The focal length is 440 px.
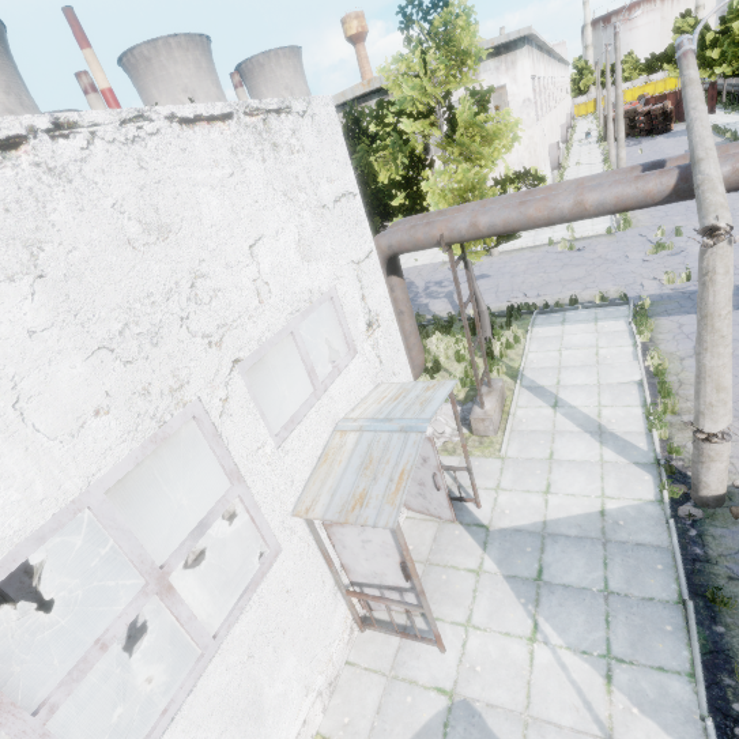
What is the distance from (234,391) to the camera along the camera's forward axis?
530cm

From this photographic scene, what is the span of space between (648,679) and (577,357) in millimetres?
8728

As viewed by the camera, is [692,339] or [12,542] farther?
[692,339]

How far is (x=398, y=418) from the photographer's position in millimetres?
6826

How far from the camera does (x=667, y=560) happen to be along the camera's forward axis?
6947mm

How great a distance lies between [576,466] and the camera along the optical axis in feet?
30.2

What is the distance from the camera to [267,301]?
19.3ft

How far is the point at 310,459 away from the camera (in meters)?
6.56

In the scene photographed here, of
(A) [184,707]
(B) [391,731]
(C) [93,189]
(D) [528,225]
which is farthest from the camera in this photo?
(D) [528,225]

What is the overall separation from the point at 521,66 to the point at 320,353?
20.4 meters

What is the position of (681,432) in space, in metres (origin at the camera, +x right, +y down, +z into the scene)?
(6.65, 1.33, 9.14)

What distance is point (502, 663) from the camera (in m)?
6.39

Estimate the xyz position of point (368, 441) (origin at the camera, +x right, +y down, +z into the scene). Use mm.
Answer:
(-12, 1086, 6585)

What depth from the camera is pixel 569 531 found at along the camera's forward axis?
792 cm

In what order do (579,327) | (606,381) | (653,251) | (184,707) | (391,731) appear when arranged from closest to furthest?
1. (184,707)
2. (391,731)
3. (606,381)
4. (579,327)
5. (653,251)

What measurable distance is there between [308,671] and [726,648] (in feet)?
18.6

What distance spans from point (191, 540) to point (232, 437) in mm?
1176

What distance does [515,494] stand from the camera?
9021 mm

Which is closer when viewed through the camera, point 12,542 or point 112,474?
point 12,542

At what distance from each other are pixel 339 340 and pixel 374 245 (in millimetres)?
10202

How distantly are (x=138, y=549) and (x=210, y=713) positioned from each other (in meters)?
2.15

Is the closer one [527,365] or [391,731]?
[391,731]

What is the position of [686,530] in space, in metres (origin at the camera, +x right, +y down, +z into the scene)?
(5.37, 2.71, 7.28)
